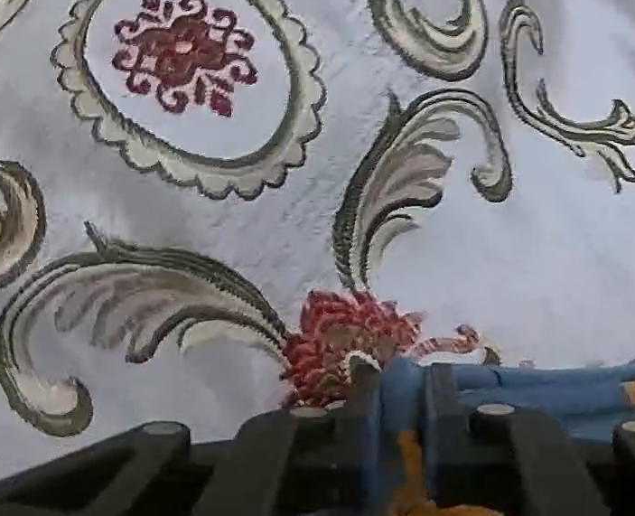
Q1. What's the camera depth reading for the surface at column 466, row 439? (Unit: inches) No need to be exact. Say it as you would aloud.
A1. four inches

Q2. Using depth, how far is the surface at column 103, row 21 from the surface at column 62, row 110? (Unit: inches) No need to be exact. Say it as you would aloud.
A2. one inch

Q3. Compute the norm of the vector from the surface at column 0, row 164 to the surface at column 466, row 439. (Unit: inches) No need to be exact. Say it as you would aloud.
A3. five inches

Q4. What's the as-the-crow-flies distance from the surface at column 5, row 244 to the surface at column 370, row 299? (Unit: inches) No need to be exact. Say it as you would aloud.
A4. four inches

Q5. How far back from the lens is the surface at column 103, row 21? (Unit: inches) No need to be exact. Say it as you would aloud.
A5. seven inches

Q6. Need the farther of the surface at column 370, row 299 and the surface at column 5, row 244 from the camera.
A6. the surface at column 370, row 299

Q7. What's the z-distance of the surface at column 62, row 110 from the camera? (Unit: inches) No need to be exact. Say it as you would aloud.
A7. six inches

